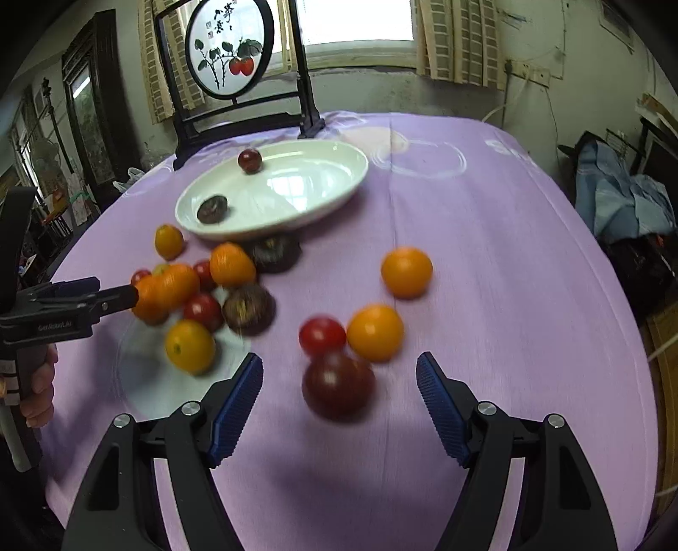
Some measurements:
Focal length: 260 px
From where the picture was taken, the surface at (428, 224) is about 0.251 meters away.
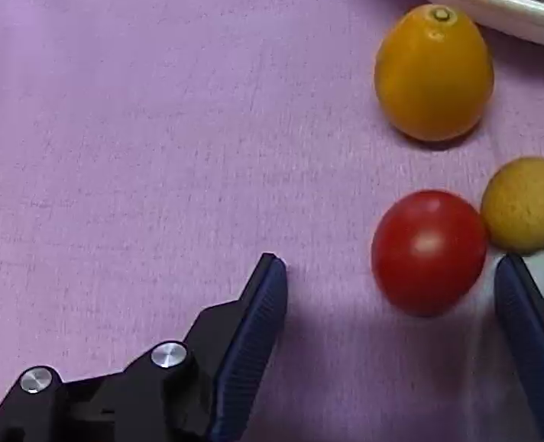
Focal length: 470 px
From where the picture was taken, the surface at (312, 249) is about 0.135 meters away.
